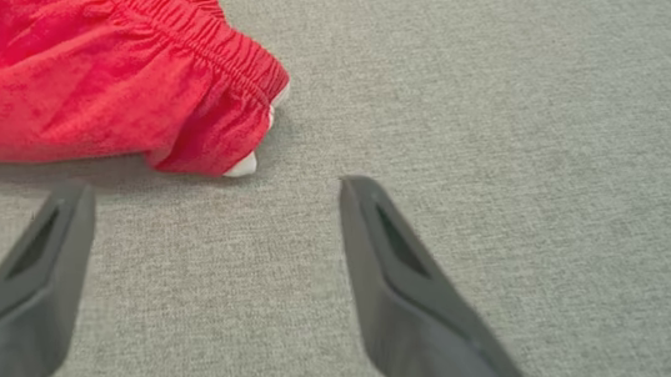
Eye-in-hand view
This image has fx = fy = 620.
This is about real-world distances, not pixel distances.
(1) Determine the distance from pixel 328,204 to pixel 146,225.
Solution: ~0.067 metres
(2) Determine the distance from pixel 454,332 to pixel 554,221.
Solution: ~0.166 metres
(3) Determine the distance from pixel 246,107 to pixel 275,217.
Solution: ~0.042 metres
(4) farther from camera: pixel 554,221 than pixel 305,16?
Solution: No.
(5) Which is at a greater distance from the camera, pixel 454,332 or pixel 328,204?
Solution: Pixel 328,204 is further away.
(6) If I'm looking through this camera, how far away is pixel 246,107?
Solution: Close to 0.220 metres.
